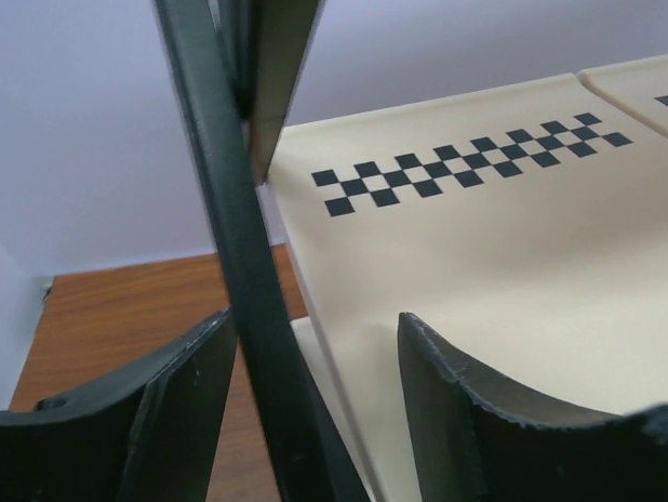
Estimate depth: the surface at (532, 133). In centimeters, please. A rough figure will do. 24 cm.
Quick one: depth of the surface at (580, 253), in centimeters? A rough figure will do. 18 cm.
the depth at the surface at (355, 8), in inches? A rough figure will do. 13 in.
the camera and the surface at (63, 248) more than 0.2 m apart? Yes.
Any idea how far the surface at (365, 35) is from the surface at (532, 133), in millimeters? 188 mm.
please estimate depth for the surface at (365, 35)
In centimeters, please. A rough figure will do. 36 cm.
